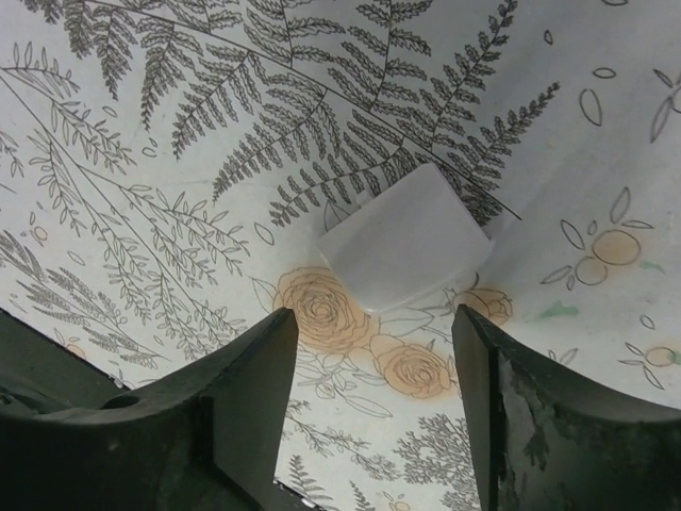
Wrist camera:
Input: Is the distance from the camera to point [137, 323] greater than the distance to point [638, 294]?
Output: Yes.
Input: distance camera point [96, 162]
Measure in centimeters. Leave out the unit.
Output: 16.7
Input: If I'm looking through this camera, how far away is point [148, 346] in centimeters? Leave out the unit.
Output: 21.1
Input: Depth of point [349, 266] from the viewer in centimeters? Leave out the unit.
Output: 15.2
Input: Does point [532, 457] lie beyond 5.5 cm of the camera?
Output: Yes.
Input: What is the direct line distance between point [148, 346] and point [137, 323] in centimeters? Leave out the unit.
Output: 1.3
